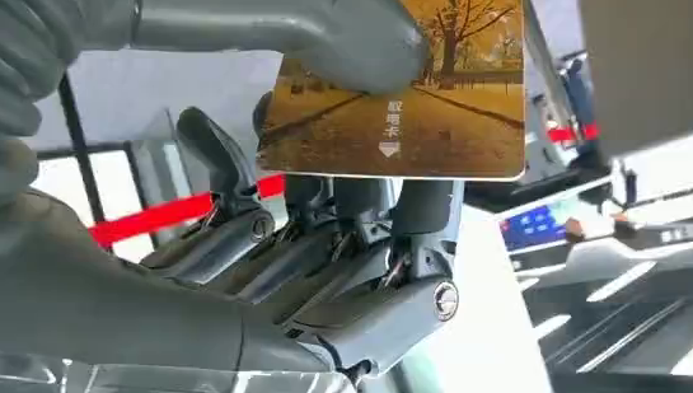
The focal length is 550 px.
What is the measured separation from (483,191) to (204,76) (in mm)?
1736

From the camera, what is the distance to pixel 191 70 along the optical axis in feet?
8.650

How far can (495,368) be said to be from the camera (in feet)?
12.355

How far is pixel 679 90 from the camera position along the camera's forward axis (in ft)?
0.859

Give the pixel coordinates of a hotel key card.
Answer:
[459, 111]

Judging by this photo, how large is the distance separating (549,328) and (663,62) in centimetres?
606.9

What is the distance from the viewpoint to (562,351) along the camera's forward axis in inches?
208.56

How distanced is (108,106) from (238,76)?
61.7 cm

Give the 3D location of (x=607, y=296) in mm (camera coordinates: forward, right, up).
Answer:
(6295, 3122, -1208)

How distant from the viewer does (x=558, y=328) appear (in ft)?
19.012

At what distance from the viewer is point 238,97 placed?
3139mm

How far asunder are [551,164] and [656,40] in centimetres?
132.8

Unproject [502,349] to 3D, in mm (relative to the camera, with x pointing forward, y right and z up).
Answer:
(3837, 1117, -1086)

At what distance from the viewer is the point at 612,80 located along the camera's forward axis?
0.955 feet

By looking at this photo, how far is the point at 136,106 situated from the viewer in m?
2.861
